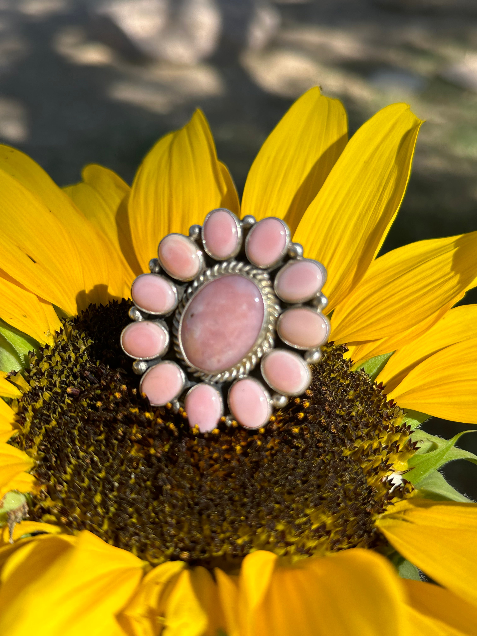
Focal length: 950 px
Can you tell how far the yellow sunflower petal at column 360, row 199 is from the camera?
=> 246 mm.
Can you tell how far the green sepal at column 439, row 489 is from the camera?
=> 225 mm.
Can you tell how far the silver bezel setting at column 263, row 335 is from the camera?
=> 217 mm.
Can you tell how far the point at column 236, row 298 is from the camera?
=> 216 mm.
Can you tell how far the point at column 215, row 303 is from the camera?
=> 217 mm.
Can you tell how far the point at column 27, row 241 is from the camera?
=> 242 mm.
